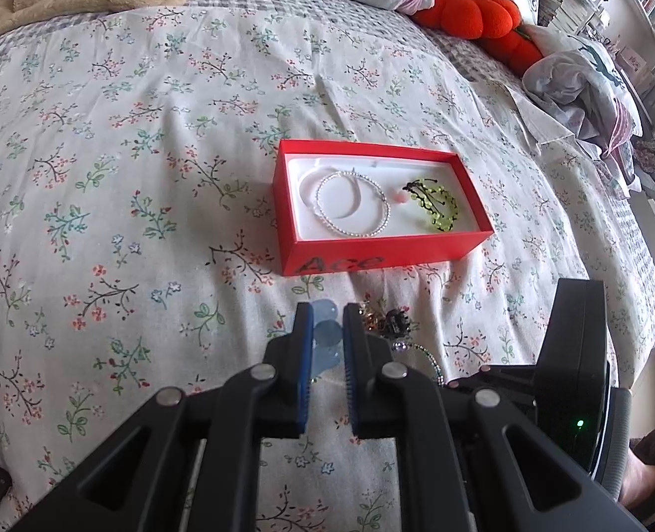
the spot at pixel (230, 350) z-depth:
201 millimeters
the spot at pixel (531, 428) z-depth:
53 millimeters
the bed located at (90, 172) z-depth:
205 millimeters
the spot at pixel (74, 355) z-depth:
152 millimeters
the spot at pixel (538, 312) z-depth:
308 millimeters
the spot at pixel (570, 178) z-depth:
451 millimeters
